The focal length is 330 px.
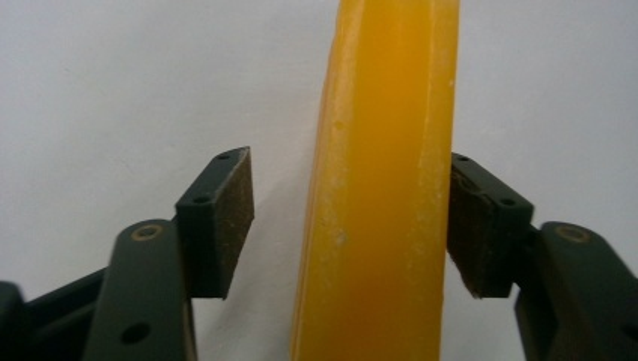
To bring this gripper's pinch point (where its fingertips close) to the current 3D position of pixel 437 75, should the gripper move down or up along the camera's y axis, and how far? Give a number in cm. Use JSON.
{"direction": "up", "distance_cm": 1.9}

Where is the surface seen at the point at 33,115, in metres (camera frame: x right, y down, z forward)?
(-0.120, -0.028, 0.136)

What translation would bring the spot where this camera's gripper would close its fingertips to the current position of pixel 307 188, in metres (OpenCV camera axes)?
(-0.010, 0.008, 0.030)

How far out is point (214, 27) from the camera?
0.478 ft

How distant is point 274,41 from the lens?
0.15 m

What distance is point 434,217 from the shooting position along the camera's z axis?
0.07 metres

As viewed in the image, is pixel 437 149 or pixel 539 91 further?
pixel 539 91

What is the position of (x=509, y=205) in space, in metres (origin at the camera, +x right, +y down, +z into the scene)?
(0.043, 0.006, 0.073)

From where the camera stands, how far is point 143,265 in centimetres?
6.2

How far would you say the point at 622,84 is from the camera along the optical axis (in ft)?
0.50

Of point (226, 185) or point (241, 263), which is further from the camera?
point (241, 263)

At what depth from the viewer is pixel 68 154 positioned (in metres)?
0.14

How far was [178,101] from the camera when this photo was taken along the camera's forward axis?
0.14 meters

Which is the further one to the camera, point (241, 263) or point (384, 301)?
point (241, 263)

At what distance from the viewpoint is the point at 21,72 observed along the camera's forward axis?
0.14 metres

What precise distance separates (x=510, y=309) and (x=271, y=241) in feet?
0.34

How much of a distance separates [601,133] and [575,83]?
0.084 feet

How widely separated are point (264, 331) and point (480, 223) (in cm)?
9.3

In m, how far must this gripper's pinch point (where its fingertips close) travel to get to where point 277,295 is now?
0.06

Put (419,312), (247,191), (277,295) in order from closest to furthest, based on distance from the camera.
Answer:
(419,312) < (247,191) < (277,295)

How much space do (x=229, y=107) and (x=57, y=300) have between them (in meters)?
0.10

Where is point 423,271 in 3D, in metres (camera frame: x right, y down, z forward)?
(0.022, 0.019, 0.067)

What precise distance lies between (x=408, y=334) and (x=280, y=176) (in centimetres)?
8.8

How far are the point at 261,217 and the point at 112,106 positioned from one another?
80 mm

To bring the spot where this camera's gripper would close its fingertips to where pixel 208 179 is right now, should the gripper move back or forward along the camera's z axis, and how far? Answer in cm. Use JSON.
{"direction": "back", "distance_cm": 2.4}

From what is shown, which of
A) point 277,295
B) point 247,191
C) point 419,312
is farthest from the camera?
point 277,295

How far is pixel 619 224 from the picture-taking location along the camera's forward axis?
14.2 cm
